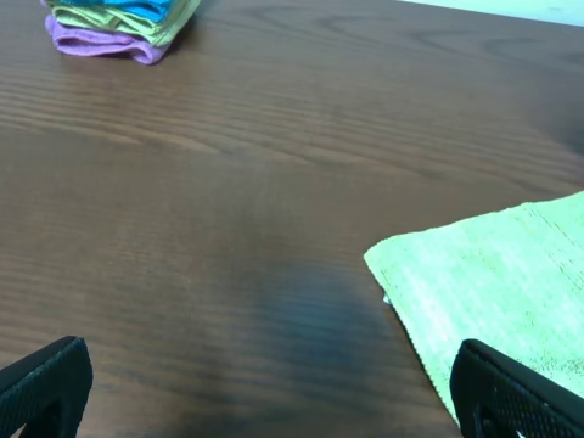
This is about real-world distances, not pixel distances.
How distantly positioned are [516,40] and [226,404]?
0.55m

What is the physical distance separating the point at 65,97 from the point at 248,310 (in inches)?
9.62

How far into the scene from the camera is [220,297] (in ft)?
0.75

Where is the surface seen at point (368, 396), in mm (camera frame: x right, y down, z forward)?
(39, 92, 207)

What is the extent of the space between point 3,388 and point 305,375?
0.16m

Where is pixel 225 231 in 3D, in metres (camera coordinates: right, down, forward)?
(-0.044, 0.008, 0.258)

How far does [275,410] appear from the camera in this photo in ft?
0.64

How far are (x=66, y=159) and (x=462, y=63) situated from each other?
16.51 inches

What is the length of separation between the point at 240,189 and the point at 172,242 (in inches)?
2.55

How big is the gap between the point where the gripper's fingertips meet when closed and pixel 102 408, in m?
0.13

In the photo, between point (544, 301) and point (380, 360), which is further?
point (544, 301)

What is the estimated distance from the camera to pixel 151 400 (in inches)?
7.37

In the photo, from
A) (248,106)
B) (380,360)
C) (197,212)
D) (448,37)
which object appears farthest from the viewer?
(448,37)

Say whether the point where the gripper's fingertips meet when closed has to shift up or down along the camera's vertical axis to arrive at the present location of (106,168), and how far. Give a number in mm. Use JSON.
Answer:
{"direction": "up", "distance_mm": 70}

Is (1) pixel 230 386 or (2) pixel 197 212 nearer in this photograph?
(1) pixel 230 386

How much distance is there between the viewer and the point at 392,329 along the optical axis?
0.23m

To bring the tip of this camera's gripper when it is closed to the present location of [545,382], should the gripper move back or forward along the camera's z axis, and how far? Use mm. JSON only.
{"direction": "back", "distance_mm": 21}

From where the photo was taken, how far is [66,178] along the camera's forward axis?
26.5 centimetres

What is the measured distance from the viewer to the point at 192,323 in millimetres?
215

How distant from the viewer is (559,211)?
31.4 cm

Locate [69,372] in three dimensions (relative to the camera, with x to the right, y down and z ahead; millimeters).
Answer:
(-49, 34, 84)

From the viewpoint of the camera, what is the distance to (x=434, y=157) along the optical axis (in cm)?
34.0

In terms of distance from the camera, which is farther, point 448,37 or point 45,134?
point 448,37

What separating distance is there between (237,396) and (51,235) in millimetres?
150

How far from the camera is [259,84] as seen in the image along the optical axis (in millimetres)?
371

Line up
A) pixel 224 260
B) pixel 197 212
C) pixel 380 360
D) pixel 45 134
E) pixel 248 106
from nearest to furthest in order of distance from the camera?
pixel 380 360
pixel 224 260
pixel 197 212
pixel 45 134
pixel 248 106

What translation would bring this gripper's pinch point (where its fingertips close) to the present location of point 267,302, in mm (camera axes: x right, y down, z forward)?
(-8, 15, 136)
